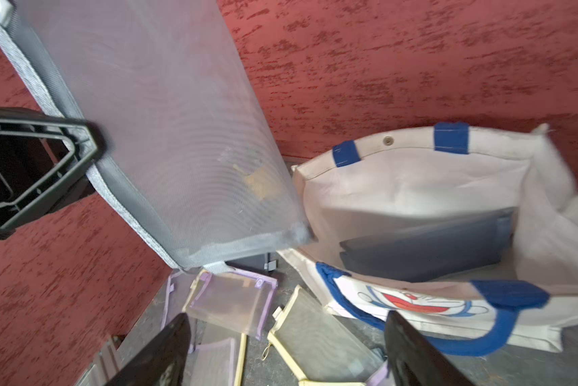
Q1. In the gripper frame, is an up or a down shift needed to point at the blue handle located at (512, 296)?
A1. Down.

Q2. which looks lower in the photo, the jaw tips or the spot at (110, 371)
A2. The spot at (110, 371).

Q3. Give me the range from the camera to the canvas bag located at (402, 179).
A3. 0.372 m.

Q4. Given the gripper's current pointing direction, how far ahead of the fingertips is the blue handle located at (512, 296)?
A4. 0.061 m.

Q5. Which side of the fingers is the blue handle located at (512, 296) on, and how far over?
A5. Right: 0.173 m.

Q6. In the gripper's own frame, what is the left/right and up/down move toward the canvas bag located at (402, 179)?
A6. Right: 0.194 m, down: 0.052 m.

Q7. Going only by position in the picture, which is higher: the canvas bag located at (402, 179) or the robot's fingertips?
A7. The canvas bag located at (402, 179).

